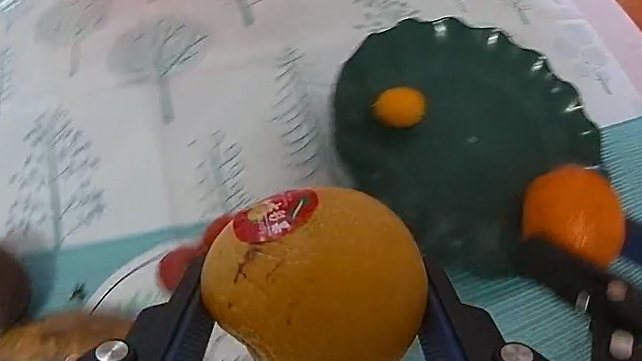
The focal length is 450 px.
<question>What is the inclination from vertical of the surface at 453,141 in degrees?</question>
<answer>88</answer>
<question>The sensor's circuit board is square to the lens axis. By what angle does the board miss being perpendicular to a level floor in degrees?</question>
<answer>62</answer>
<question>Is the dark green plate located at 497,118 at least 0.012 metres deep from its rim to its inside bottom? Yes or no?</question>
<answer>Yes.</answer>
